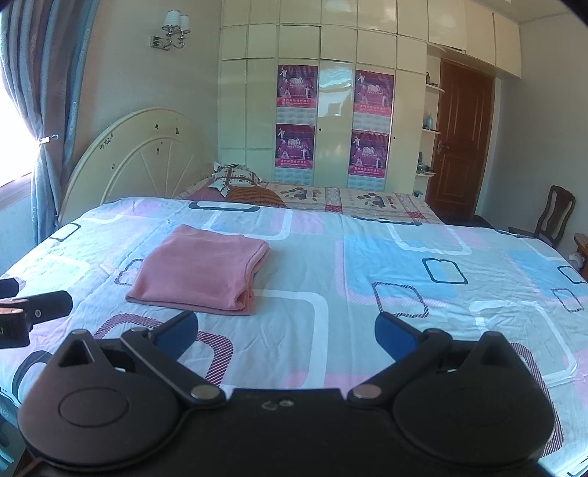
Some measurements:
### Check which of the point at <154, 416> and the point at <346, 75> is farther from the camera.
point at <346, 75>

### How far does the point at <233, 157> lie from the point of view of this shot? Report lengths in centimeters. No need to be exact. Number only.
270

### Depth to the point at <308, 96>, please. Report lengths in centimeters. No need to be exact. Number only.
236

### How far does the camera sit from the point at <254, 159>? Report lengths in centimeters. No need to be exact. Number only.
270

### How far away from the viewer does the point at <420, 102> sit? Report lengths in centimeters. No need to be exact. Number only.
226

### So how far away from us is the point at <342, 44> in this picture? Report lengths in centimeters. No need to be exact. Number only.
205

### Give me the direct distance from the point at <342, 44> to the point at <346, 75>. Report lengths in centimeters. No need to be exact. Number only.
34

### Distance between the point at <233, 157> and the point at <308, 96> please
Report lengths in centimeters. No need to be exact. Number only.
99

